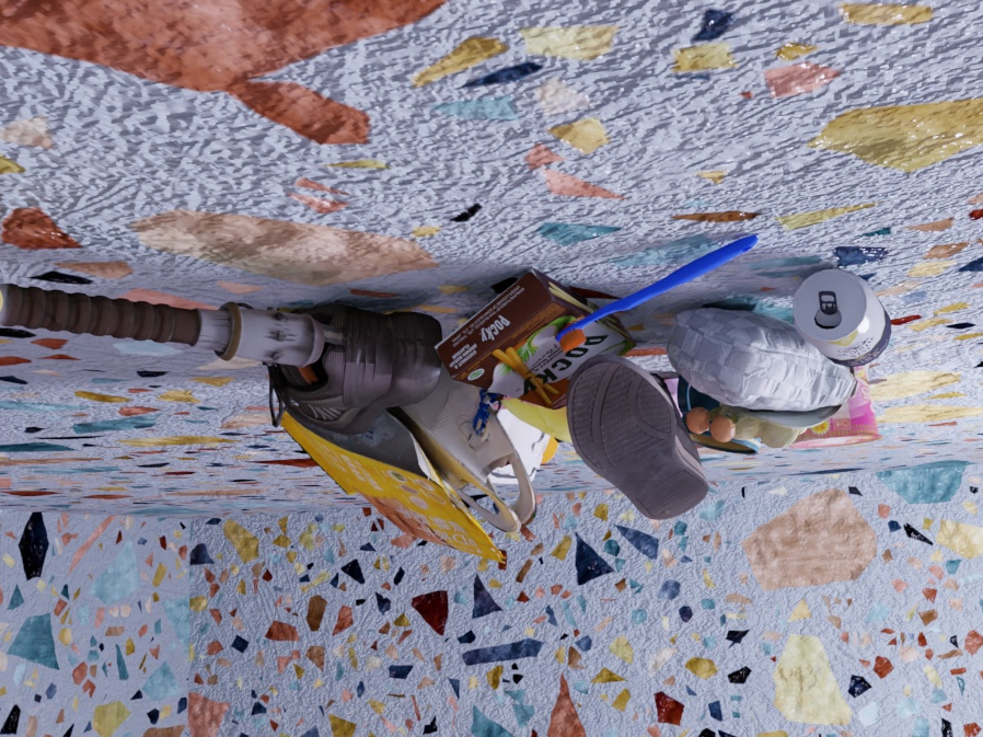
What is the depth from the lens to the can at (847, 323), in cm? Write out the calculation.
Edge pixels: (793, 318), (890, 318)
True span parallel to the image plane ~ 7.9 cm
Apparent span = 890 - 793 = 97 px
Focal length ~ 1000 px
Distance = focal length * true span / apparent span = 1000 * 7.9 / 97 = 81.4 cm
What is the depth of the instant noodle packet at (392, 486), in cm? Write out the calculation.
Edge pixels: (283, 414), (503, 560)
True span parallel to the image plane ~ 26.1 cm
Apparent span = sqrt((503 - 283)**2 + (560 - 414)**2) = 264 px
Distance = focal length * true span / apparent span = 1000 * 26.1 / 264 = 98.9 cm
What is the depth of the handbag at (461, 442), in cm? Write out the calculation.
Edge pixels: (393, 410), (535, 511)
True span parallel to the image plane ~ 18.2 cm
Apparent span = sqrt((535 - 393)**2 + (511 - 410)**2) = 174 px
Distance = focal length * true span / apparent span = 1000 * 18.2 / 174 = 104.6 cm
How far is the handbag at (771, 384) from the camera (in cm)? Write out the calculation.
Edge pixels: (678, 315), (821, 421)
True span parallel to the image plane ~ 16.2 cm
Apparent span = sqrt((821 - 678)**2 + (421 - 315)**2) = 178 px
Distance = focal length * true span / apparent span = 1000 * 16.2 / 178 = 91.0 cm
